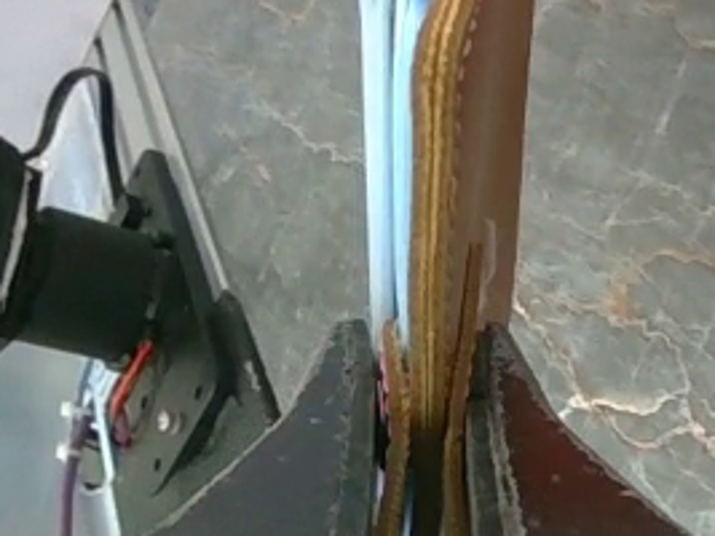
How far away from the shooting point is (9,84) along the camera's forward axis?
0.801 m

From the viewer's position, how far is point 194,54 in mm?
629

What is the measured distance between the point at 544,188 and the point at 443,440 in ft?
0.788

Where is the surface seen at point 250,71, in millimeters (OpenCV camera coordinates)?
(-50, -94, 554)

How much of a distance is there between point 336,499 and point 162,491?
425mm

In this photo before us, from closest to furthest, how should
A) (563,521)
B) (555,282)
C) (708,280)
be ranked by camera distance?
(563,521)
(708,280)
(555,282)

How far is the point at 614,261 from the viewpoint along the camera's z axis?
0.999ft

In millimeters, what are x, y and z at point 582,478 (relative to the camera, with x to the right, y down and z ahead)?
(18, 17, 94)

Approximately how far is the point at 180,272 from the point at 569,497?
1.488ft

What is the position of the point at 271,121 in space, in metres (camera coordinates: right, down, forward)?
(-0.037, -0.065, 0.518)

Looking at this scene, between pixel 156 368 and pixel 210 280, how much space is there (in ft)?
0.153

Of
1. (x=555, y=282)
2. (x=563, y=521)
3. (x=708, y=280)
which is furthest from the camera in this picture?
(x=555, y=282)

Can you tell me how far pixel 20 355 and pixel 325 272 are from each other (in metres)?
0.374

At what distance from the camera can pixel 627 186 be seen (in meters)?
0.306

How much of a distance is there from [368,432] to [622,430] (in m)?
0.195

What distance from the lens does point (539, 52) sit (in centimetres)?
35.7

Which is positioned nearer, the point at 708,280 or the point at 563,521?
the point at 563,521

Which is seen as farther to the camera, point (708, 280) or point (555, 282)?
point (555, 282)

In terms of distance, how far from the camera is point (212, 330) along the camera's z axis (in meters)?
0.495

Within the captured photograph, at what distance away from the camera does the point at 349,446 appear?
0.332ft

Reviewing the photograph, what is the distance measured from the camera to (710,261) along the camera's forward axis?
27.5 centimetres

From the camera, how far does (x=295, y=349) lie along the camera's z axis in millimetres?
442

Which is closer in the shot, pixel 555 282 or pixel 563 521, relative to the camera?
pixel 563 521
